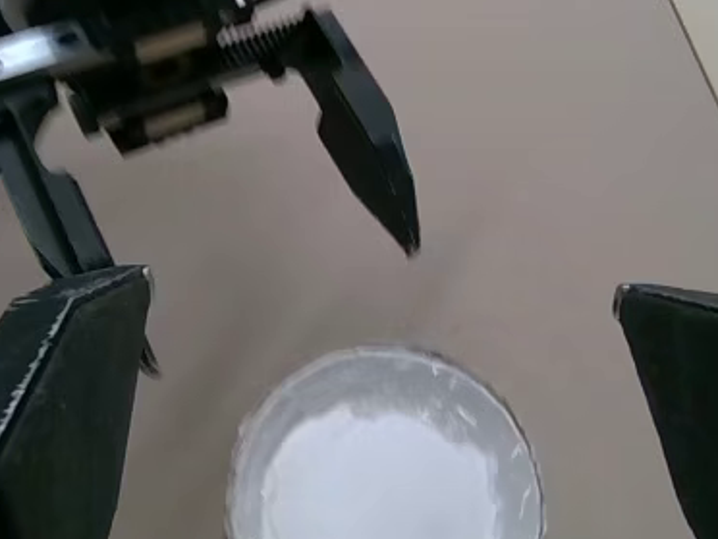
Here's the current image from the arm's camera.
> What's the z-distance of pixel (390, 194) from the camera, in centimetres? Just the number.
21.9
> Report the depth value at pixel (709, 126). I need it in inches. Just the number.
17.1
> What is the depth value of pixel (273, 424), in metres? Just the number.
0.226
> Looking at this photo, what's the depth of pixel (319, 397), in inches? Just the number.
9.1
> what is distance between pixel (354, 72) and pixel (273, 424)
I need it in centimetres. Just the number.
10.6
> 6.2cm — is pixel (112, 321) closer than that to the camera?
no
